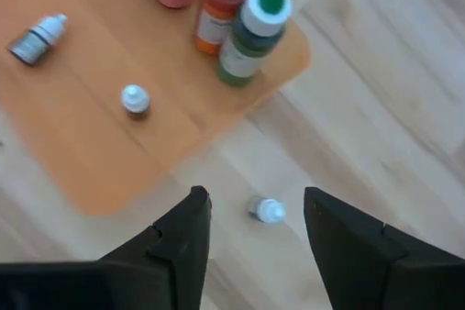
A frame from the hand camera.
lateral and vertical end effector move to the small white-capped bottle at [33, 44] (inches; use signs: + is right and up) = -6.2, 2.0
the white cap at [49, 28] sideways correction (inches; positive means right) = -5.8
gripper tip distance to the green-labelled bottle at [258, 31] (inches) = 4.6
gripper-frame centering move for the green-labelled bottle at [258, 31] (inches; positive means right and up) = 0.3, 2.3
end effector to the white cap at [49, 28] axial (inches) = 5.8
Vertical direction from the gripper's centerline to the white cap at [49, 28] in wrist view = up
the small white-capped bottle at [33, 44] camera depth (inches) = 8.7
